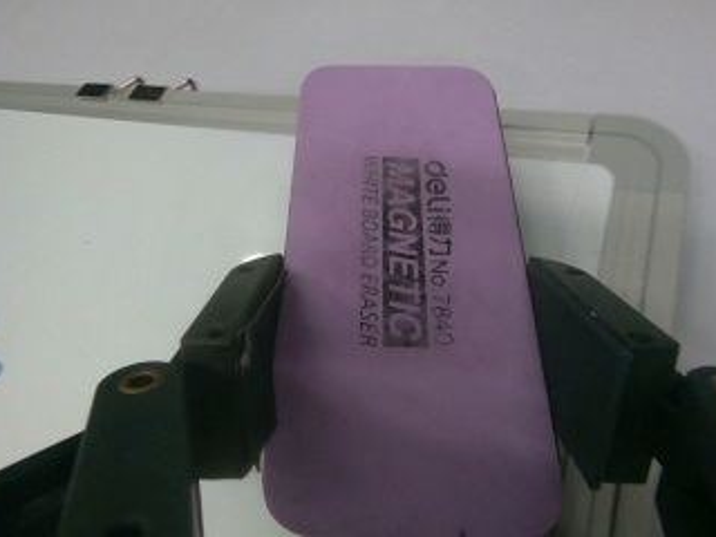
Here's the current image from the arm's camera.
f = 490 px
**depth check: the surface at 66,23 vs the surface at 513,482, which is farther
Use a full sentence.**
Ranking the surface at 66,23 and the surface at 513,482 by depth, the farther comes out as the surface at 66,23.

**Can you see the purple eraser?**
Yes.

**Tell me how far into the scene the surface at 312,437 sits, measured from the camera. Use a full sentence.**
The estimated depth of the surface at 312,437 from the camera is 3.3 in.

